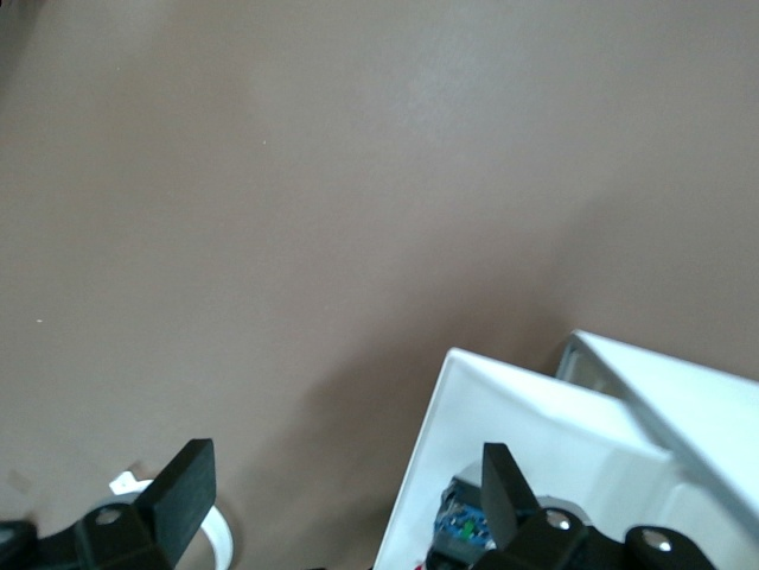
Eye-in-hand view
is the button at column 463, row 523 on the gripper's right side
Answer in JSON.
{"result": true}

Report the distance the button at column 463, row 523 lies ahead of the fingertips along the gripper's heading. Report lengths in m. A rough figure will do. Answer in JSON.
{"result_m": 0.11}

